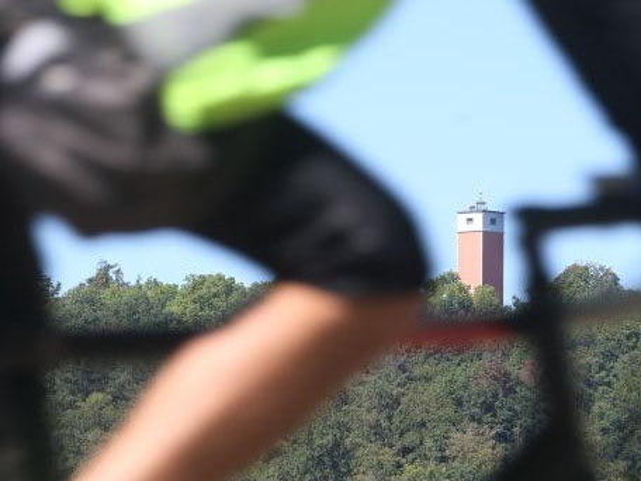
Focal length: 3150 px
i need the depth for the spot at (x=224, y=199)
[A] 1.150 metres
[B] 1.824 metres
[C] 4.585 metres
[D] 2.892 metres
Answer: D
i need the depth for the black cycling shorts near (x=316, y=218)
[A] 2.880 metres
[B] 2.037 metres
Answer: A
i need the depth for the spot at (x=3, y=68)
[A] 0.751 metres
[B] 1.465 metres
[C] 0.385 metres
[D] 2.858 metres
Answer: D
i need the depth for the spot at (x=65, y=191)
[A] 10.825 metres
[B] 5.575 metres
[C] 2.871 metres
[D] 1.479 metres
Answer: C
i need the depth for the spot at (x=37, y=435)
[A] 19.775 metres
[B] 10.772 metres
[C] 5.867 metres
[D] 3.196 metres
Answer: D
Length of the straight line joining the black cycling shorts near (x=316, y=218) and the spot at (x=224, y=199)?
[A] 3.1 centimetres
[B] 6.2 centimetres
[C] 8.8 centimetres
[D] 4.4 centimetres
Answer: C
